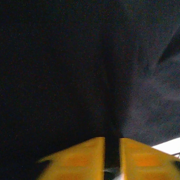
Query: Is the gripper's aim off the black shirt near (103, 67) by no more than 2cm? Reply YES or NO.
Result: NO
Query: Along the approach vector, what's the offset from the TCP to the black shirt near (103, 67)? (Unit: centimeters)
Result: 3.2cm
